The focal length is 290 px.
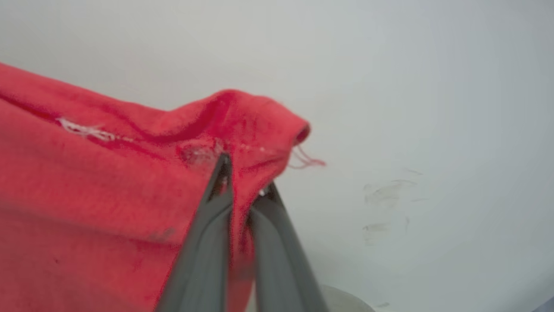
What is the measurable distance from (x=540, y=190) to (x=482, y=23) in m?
0.360

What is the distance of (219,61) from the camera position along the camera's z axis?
41.8 centimetres

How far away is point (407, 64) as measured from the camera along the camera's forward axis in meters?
0.447

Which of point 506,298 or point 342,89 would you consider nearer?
point 342,89

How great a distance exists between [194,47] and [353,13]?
223 millimetres

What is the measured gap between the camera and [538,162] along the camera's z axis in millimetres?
554

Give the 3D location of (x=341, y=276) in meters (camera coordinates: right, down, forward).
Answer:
(0.148, 0.280, 0.716)

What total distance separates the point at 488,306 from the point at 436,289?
0.176m

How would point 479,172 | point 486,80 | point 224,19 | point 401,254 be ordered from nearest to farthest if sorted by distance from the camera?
1. point 224,19
2. point 486,80
3. point 479,172
4. point 401,254

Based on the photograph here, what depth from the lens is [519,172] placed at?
56.6 cm

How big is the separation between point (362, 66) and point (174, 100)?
29.0 cm

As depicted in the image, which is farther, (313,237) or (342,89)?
(313,237)

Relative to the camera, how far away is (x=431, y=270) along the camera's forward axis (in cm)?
71.4

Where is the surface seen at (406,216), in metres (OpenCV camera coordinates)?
(0.252, 0.118, 0.617)

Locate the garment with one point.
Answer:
[37,180]

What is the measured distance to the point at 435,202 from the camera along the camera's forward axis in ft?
1.967

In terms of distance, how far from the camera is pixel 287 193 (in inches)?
22.24

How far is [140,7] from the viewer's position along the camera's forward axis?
14.37 inches
